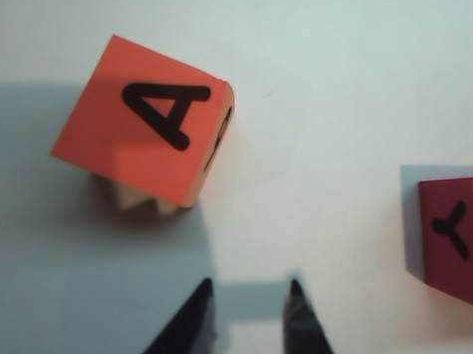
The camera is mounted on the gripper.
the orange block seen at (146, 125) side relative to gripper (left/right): Left.
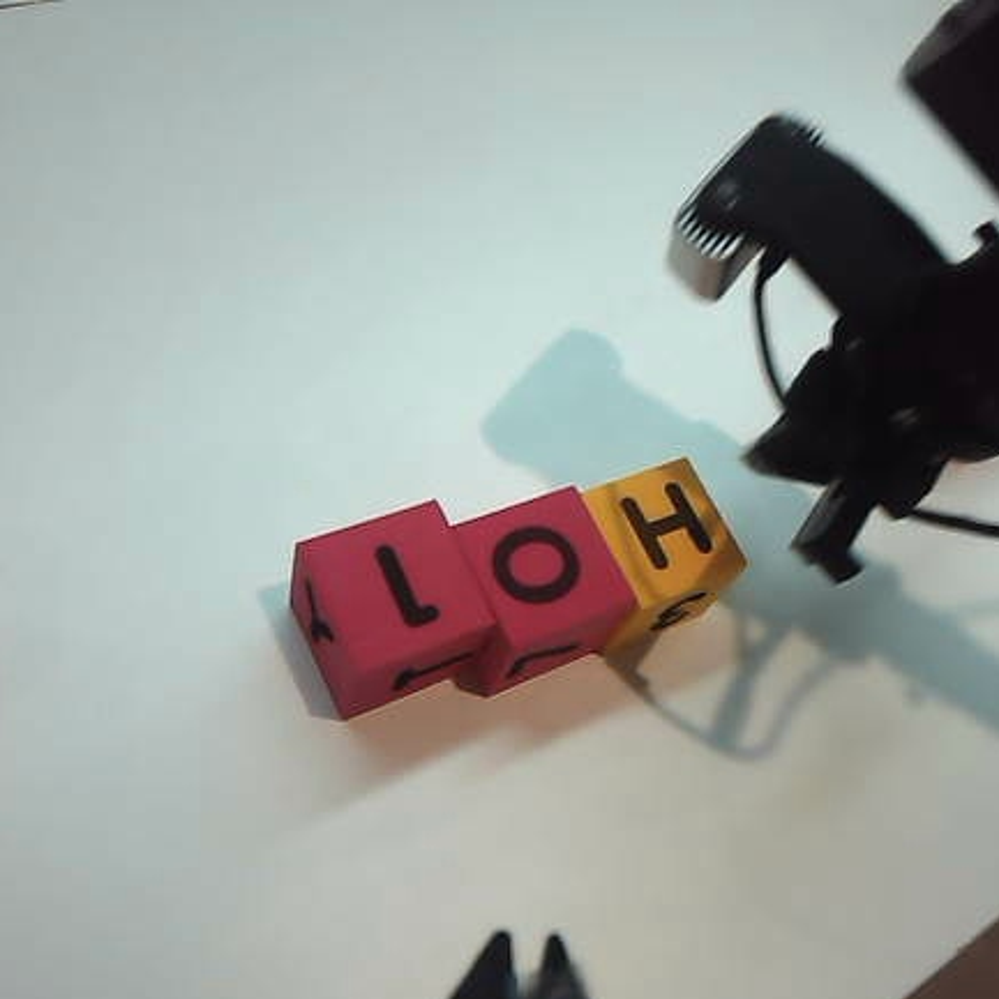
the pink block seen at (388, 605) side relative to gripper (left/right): Left.
